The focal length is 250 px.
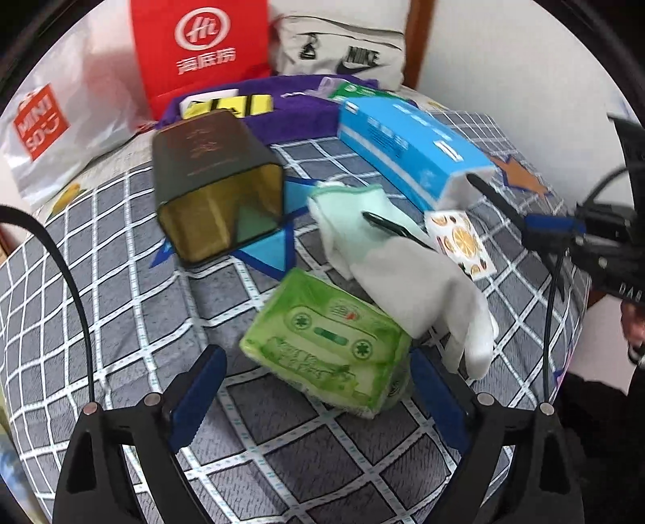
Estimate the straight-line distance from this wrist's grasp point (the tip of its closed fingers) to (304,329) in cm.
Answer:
2.1

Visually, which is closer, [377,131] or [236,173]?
[236,173]

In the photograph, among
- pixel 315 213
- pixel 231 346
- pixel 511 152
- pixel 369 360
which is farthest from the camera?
pixel 511 152

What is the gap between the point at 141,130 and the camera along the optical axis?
0.279 metres

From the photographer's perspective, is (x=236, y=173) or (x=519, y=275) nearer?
(x=236, y=173)

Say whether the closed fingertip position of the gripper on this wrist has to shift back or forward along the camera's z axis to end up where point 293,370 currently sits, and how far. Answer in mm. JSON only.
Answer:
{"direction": "back", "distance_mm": 24}

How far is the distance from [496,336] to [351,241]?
0.130 m

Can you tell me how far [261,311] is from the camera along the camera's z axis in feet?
0.404

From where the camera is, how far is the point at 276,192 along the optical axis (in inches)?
5.89

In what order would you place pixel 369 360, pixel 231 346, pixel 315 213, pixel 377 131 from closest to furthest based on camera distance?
pixel 369 360 → pixel 231 346 → pixel 315 213 → pixel 377 131

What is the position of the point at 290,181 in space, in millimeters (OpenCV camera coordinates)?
(-25, -88, 209)

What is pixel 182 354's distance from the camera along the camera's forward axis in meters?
0.121

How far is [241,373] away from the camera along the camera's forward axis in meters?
0.122

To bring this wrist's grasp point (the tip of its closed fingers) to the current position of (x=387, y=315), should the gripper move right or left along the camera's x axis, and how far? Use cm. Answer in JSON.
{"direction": "right", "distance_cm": 3.5}

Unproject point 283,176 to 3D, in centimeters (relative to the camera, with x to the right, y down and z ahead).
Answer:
(-2.2, -6.3, 14.2)

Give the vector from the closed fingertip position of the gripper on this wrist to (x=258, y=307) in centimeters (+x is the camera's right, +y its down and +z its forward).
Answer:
(-3.6, -1.9, 1.4)

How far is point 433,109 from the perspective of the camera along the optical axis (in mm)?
401

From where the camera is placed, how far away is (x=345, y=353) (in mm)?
107

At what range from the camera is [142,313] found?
133mm

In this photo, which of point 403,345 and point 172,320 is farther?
point 172,320

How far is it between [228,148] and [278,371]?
133 millimetres

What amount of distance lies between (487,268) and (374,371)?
150mm

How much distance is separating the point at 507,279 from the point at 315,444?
0.203m

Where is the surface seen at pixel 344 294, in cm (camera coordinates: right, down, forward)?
(1.3, 0.7, 12.6)

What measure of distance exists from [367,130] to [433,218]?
11.1 centimetres

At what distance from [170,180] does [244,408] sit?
0.427 feet

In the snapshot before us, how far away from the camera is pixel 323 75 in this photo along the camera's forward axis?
1.132 feet
